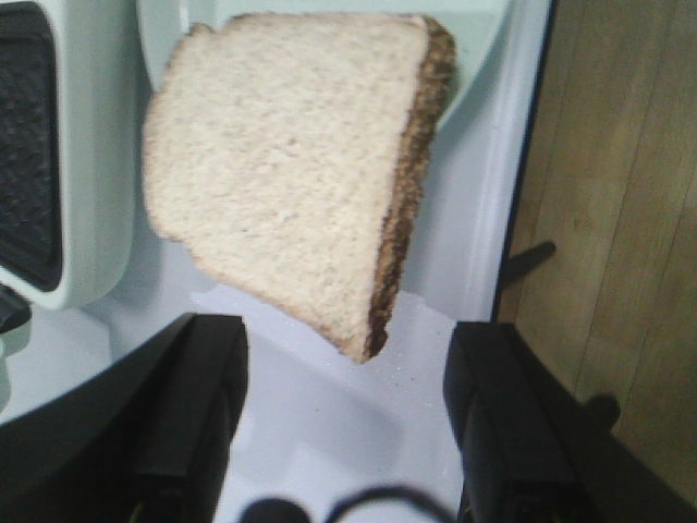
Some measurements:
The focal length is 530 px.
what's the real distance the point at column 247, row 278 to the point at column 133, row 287 16.1 centimeters
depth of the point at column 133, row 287 33.5 centimeters
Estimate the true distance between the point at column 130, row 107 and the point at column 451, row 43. 17.6 centimeters
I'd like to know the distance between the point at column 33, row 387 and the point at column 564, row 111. 88.3 centimeters
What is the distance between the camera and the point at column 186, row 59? 22.6 centimeters
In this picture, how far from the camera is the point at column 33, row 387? 45.5 centimeters
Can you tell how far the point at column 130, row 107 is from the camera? 26.8 centimeters
